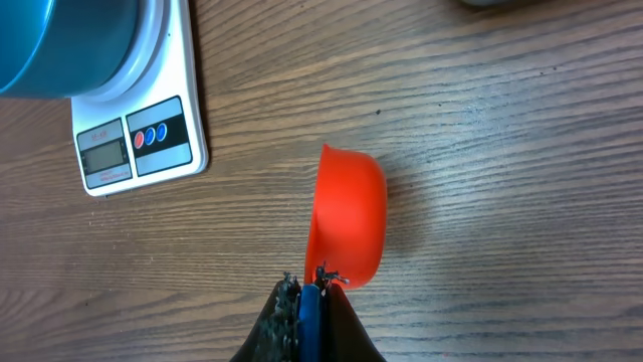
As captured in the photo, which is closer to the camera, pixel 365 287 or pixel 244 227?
pixel 365 287

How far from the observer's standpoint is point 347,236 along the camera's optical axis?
4.78 inches

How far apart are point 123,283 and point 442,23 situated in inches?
13.70

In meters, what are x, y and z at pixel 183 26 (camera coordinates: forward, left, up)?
(0.265, 0.111, 0.124)

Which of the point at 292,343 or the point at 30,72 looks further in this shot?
the point at 30,72

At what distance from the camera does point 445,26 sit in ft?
0.65

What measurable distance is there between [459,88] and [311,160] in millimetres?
104

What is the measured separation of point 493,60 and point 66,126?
42.0 cm

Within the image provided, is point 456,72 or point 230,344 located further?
point 230,344

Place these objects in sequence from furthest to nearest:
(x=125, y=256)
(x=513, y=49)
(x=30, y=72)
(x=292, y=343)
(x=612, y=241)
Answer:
(x=125, y=256)
(x=30, y=72)
(x=513, y=49)
(x=612, y=241)
(x=292, y=343)

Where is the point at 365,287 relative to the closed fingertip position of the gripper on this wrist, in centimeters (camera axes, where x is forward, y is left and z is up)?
(11.8, -3.0, -3.5)

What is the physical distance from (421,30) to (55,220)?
1.371ft

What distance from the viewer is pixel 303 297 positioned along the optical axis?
0.257ft

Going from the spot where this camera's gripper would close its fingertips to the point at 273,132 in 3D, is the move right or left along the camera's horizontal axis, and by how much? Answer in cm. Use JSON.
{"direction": "left", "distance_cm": 3.4}

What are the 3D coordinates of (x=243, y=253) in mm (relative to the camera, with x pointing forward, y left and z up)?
(254, 58, -58)

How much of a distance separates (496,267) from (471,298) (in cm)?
2.3

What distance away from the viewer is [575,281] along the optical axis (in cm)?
16.6

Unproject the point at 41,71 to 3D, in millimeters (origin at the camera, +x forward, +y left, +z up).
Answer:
(212, 182, 70)

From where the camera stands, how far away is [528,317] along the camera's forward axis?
0.17 m

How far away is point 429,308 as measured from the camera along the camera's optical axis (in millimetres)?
195

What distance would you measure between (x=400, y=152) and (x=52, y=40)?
22.7 centimetres

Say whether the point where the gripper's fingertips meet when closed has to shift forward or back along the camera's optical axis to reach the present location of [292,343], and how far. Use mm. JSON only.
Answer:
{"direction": "back", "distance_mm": 33}

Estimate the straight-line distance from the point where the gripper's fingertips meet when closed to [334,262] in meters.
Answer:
0.03

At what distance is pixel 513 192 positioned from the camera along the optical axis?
17.9 centimetres

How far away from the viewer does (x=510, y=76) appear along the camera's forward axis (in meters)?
0.18

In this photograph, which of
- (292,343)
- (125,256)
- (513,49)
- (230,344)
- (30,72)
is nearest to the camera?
(292,343)

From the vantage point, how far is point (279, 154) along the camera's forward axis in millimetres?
243
